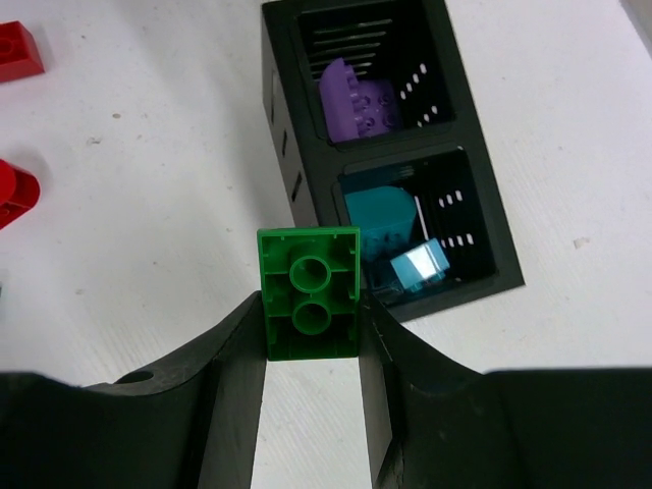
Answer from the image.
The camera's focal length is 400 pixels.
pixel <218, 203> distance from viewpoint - 332 mm
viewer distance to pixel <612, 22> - 407 mm
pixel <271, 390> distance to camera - 328 mm
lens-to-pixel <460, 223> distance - 253 mm
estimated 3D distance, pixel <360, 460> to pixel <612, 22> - 492 mm
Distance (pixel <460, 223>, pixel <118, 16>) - 322 mm
